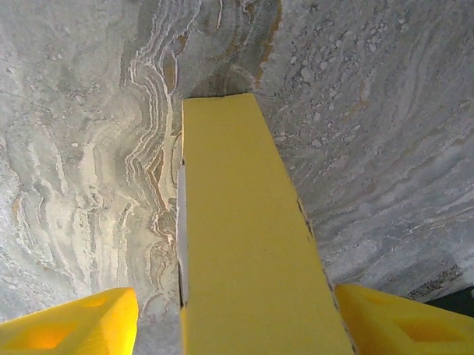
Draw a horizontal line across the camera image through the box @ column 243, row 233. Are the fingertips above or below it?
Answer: below
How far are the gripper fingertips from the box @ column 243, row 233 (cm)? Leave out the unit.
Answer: 3
